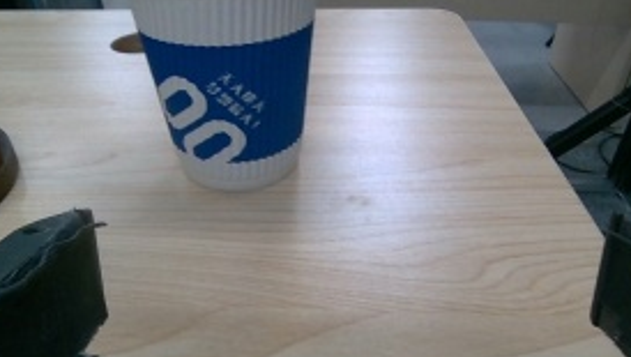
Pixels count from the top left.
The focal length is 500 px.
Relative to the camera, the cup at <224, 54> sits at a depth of 179 mm.
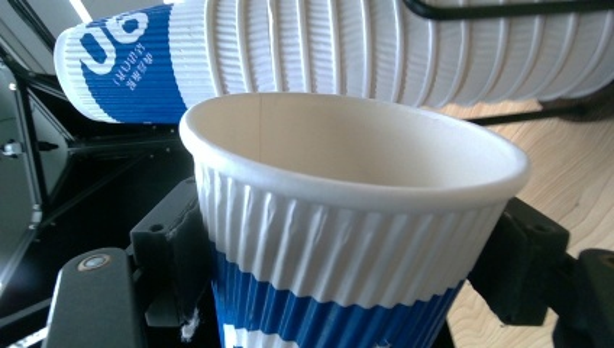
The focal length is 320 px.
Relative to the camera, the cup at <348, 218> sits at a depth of 47 mm.
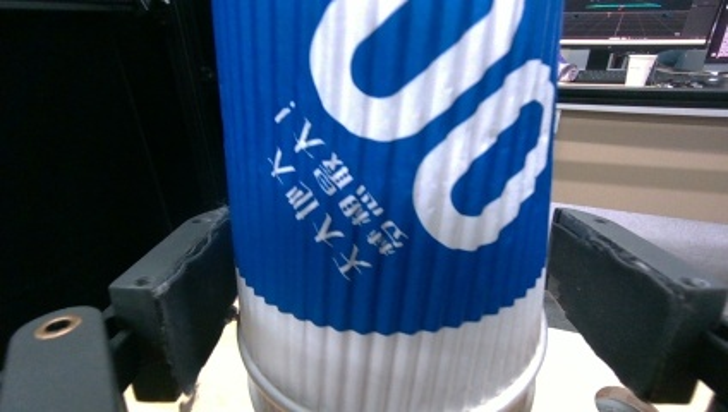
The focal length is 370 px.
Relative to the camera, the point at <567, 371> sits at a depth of 356 mm.
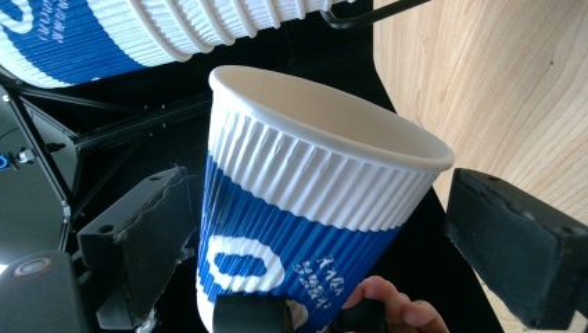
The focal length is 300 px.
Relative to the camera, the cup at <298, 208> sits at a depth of 64 mm.
